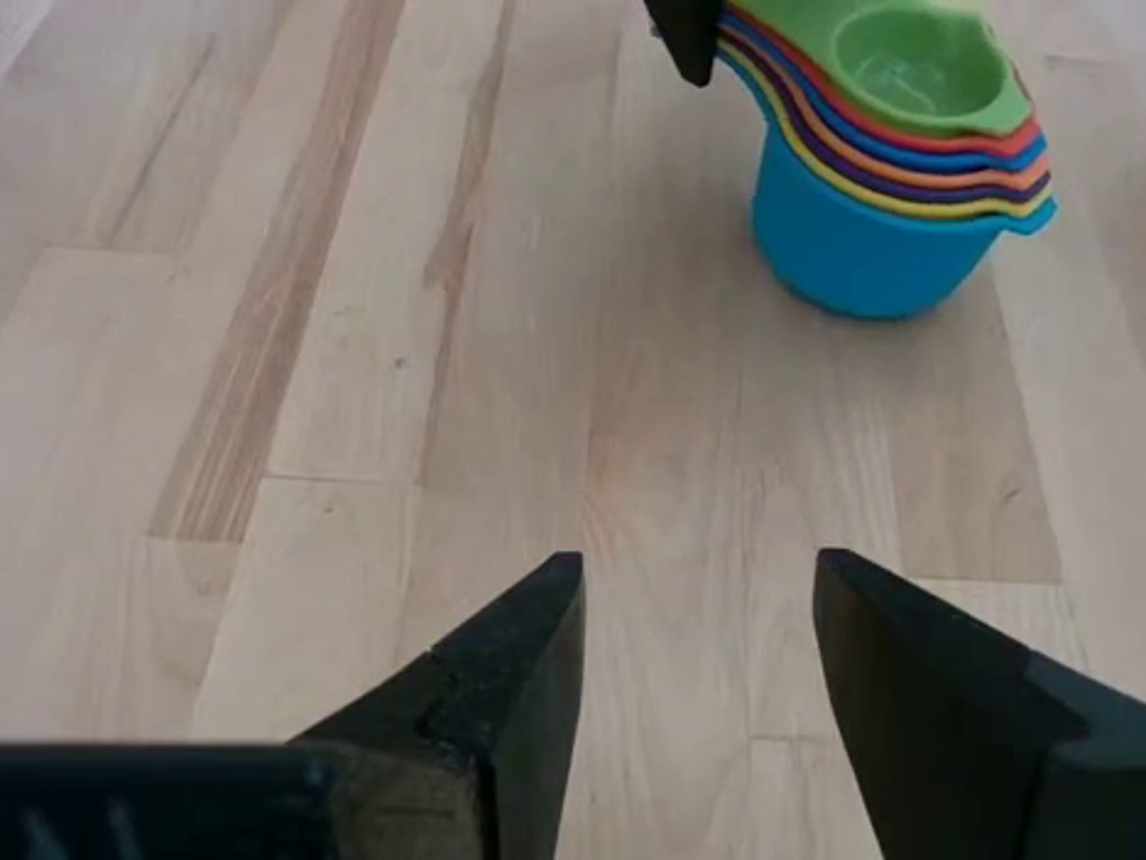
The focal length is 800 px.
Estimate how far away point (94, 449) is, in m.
0.230
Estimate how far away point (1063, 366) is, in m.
0.266
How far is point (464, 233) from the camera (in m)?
0.278
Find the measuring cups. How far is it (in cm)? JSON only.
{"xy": [892, 148], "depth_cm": 22.5}
